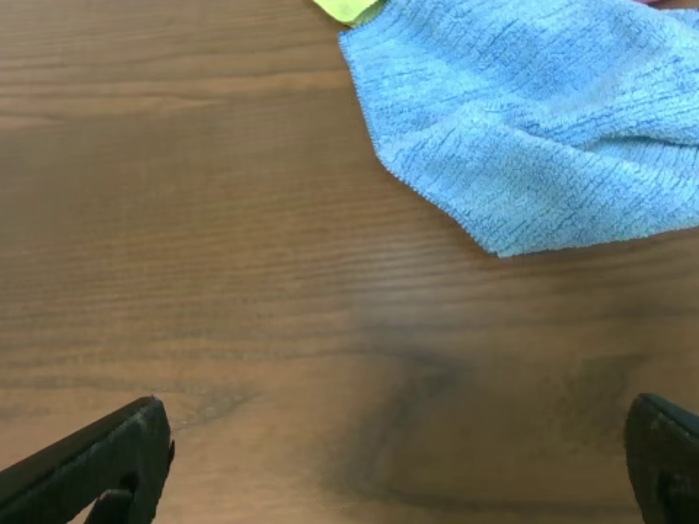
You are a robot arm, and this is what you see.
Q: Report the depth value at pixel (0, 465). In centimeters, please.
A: 19.7 centimeters
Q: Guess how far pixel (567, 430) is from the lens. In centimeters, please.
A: 17.0 centimeters
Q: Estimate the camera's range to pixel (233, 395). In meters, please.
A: 0.197 meters
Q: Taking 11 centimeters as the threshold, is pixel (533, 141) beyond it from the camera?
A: Yes
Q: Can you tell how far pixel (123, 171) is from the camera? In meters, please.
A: 0.273 meters
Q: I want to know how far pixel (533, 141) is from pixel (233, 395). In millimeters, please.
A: 166 millimeters
